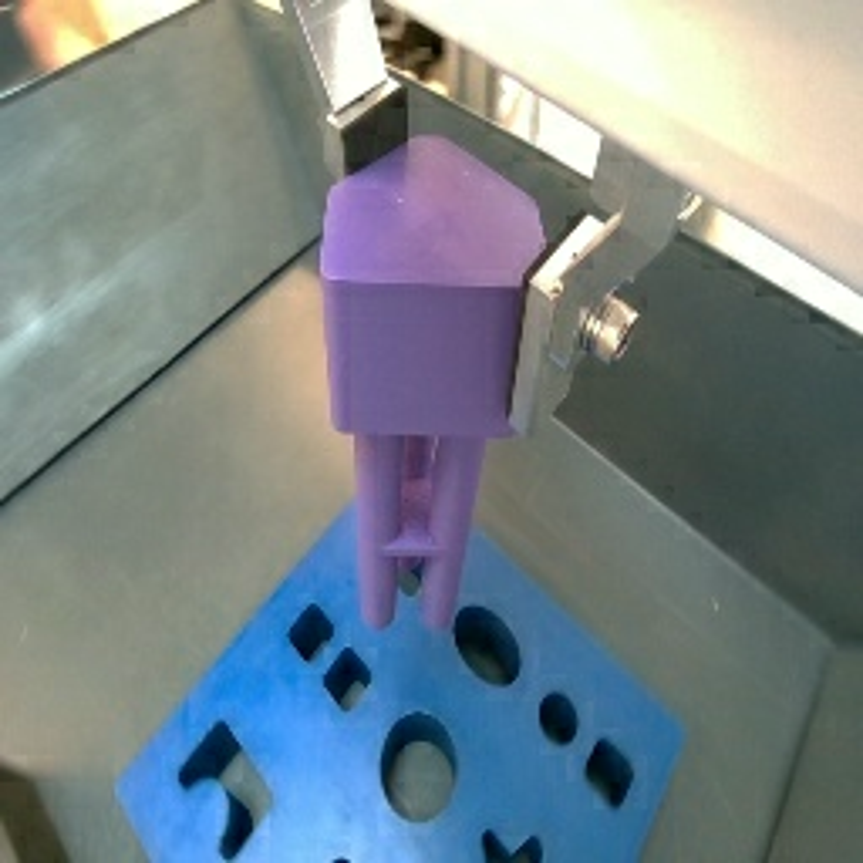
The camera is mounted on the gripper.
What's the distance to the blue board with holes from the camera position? about 300 millimeters
